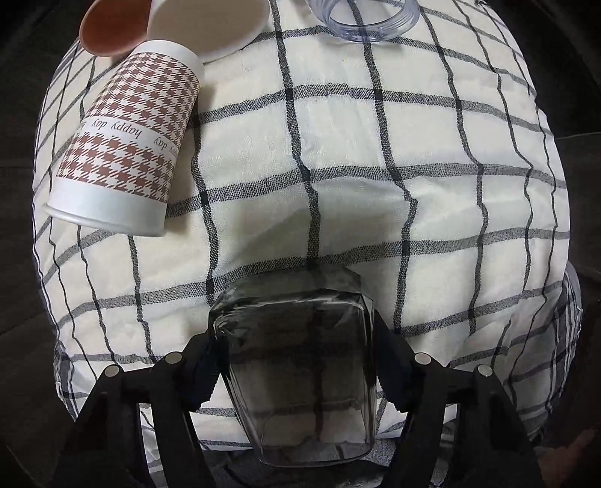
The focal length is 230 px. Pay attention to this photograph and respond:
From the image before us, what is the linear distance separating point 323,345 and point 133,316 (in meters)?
0.136

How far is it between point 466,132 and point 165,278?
21.1 centimetres

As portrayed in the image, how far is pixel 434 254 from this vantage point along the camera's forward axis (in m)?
0.117

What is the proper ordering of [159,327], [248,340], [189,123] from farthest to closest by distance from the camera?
[159,327]
[189,123]
[248,340]

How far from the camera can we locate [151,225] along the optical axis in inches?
3.34

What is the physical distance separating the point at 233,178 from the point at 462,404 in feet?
0.479

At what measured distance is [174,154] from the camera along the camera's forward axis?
92 mm

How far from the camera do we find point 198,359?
0.242 ft

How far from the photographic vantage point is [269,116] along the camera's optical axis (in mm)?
108

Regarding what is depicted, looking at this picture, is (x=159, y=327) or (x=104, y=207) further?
(x=159, y=327)

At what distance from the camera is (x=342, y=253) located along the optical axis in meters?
0.118

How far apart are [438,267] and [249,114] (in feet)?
0.456

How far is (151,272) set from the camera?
0.124 metres

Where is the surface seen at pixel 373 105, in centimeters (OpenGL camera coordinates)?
(4.2, 8.4, -10.5)

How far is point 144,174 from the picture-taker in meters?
0.074

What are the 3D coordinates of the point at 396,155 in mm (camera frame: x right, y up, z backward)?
(54, 54, -109)

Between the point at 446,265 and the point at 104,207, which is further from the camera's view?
the point at 446,265
